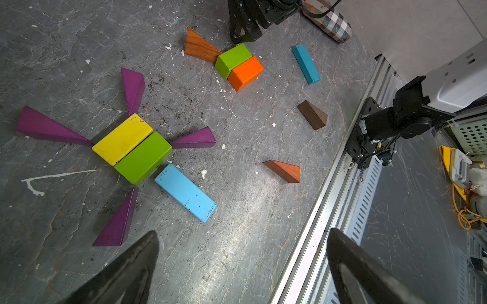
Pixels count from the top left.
How long is the blue bar, measured along its longest visible side?
approx. 8.6 cm
From this vantage point, how far off is the blue bar?
approx. 22.9 cm
